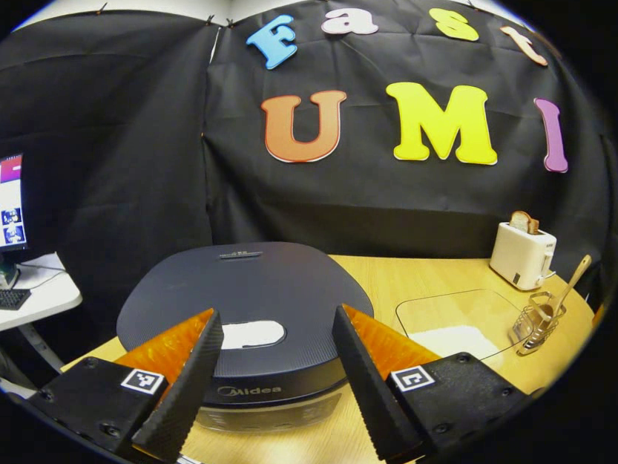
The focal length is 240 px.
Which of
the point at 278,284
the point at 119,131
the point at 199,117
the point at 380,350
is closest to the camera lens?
the point at 380,350

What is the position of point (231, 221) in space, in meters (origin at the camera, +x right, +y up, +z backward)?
(-0.288, 0.043, -0.848)

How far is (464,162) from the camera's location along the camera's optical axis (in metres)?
0.543

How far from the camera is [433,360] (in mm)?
84

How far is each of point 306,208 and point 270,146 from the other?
0.265 meters

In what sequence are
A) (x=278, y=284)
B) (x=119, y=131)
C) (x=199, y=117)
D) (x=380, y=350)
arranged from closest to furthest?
(x=380, y=350)
(x=278, y=284)
(x=119, y=131)
(x=199, y=117)

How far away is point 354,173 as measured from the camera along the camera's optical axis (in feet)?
2.185

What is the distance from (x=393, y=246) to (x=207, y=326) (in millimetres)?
671

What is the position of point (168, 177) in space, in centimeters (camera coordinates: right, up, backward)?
(-51.7, 22.9, -74.5)

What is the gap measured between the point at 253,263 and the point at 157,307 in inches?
4.63

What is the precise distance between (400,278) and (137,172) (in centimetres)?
93.7

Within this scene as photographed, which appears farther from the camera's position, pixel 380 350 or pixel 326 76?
pixel 326 76

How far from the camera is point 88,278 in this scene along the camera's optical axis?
0.585m

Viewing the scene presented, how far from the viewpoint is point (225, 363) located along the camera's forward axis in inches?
4.46

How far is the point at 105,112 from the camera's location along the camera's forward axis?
19.35 inches

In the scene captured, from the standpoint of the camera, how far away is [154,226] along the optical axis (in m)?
0.749

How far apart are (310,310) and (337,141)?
626 mm

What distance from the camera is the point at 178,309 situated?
0.533 feet

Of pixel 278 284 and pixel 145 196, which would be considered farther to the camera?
pixel 145 196

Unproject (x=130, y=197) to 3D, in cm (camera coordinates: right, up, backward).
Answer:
(-64.1, 14.0, -66.7)

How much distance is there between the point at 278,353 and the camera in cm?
12.7

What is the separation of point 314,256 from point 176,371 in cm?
21.1
